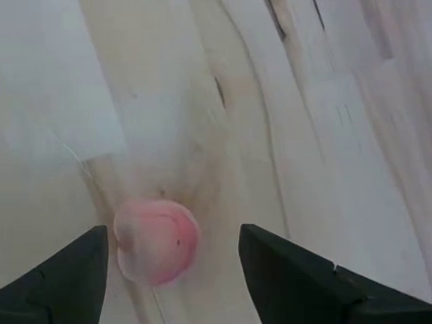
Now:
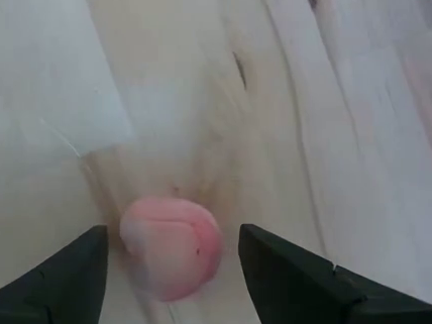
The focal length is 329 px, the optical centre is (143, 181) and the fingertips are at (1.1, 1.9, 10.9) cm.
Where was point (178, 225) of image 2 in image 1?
[162, 221]
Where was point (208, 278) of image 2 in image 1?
[187, 266]
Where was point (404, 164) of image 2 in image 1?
[361, 175]
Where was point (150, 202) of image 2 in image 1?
[139, 202]
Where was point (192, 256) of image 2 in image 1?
[173, 247]
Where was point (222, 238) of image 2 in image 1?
[199, 232]
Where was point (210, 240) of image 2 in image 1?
[189, 234]
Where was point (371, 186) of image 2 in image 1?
[333, 193]
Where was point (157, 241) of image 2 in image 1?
[144, 235]
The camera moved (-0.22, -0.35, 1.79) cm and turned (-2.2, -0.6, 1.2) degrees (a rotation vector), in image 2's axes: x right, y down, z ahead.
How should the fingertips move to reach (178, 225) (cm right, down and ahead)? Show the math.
Match in image 1: (162, 221)
Lens distortion: small
Without the rotation = (162, 221) rotated by (2.2, 0.6, -1.2) degrees = (166, 208)
Parallax in y = 208 - 225 = -17 px
Pixels from centre = 208 - 181 = 27 px
Depth = (focal length * move down - pixels from centre * move ahead) / parallax = (329 * (-0.35) - 27 * 1.79) / (-17) = (-115.15 - 48.33) / (-17) = -163.48 / (-17) = 9.6 cm
Right of the camera = (x - centre x) * depth / focal length = (178 - 143) * 9.6 / 329 = 1.0 cm
Down from the camera = (y - centre y) * depth / focal length = (225 - 181) * 9.6 / 329 = 1.3 cm
From the fingertips = (right, down, depth) - fingertips = (1.0, 1.3, 9.6) - (1.1, 1.9, 10.9) = (-0.1, -0.6, -1.3) cm
Between the fingers? yes
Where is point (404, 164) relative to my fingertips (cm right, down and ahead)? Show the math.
Match in image 1: (361, 175)
Lens distortion: small
Without the rotation = (361, 175) rotated by (2.2, 0.6, -1.2) degrees = (366, 158)
Parallax in x = 366 - 404 = -38 px
Pixels from centre = 366 - 143 = 223 px
Depth = (focal length * move right - pixels from centre * move ahead) / parallax = (329 * (-0.22) - 223 * 1.79) / (-38) = (-72.38 - 399.17) / (-38) = -471.55 / (-38) = 12.4 cm
Right of the camera: about 10.0 cm
Down from the camera: about -0.7 cm
From the fingertips = (right, down, depth) - fingertips = (10.0, -0.7, 12.4) - (1.1, 1.9, 10.9) = (8.9, -2.6, 1.5) cm
Between the fingers? no
